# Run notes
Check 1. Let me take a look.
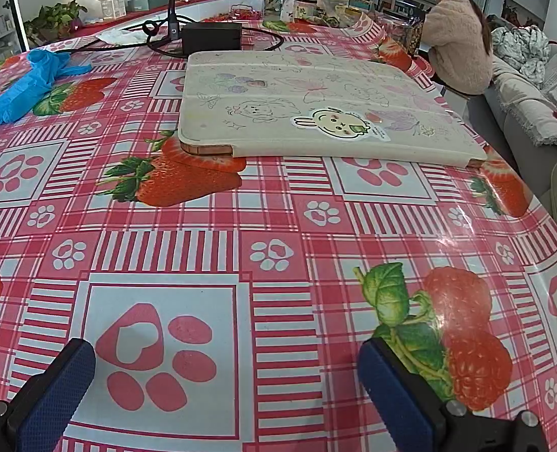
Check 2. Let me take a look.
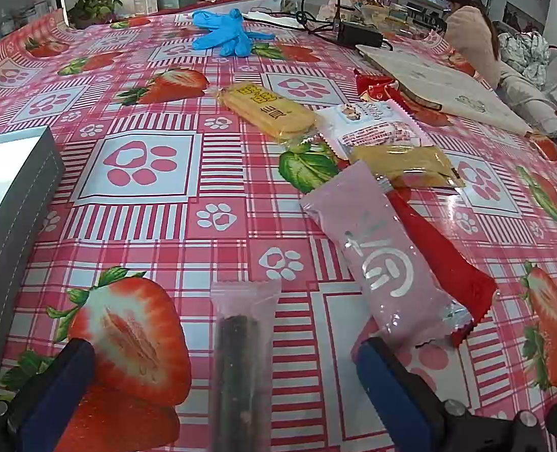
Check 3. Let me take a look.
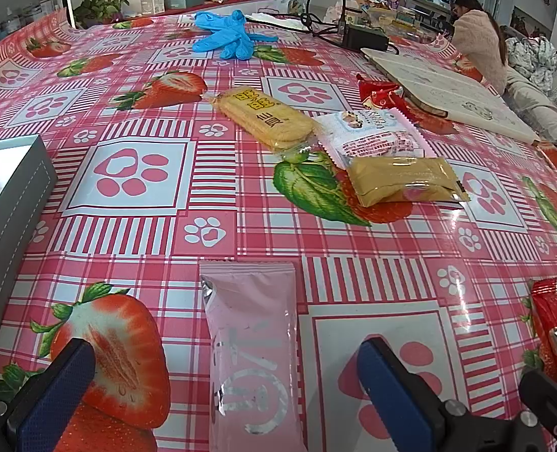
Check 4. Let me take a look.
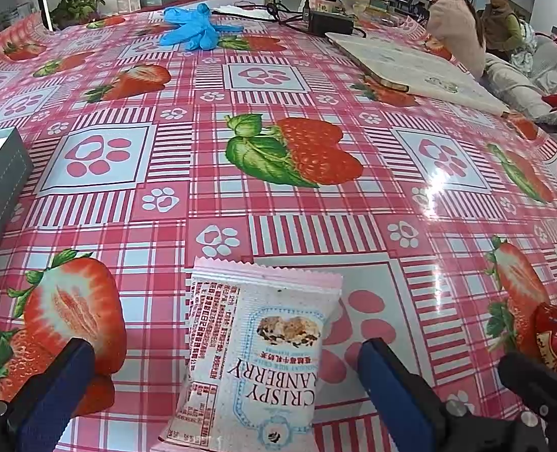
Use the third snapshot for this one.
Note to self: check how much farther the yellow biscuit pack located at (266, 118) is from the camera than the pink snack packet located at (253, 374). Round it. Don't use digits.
ten centimetres
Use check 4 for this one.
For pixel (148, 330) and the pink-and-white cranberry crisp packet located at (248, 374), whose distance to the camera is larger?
pixel (148, 330)
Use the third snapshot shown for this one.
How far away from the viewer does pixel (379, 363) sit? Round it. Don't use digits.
nine centimetres
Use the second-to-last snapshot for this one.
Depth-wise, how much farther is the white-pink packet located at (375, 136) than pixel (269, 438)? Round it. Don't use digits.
twelve centimetres
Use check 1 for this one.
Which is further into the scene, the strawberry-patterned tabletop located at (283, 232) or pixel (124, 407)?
the strawberry-patterned tabletop located at (283, 232)
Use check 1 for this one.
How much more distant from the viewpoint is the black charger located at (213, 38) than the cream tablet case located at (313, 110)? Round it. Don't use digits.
seven centimetres
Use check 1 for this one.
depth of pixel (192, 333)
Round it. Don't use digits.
twelve centimetres
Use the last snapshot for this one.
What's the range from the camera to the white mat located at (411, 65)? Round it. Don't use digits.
thirty-six centimetres
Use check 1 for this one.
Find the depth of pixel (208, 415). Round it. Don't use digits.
ten centimetres
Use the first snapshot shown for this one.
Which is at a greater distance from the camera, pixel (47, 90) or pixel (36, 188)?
pixel (47, 90)
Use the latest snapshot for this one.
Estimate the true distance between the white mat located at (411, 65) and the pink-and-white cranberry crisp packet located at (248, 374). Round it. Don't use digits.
forty-two centimetres
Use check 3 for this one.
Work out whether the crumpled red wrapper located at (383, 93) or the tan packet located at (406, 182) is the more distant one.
the crumpled red wrapper
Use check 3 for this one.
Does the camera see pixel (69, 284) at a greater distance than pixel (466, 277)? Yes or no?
no
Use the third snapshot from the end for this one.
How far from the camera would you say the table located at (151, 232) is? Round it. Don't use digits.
fourteen centimetres
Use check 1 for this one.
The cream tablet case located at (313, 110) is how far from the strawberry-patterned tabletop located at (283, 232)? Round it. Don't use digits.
twelve centimetres
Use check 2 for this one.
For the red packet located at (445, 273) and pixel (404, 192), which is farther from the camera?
pixel (404, 192)
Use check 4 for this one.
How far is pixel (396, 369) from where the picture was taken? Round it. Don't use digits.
eight centimetres
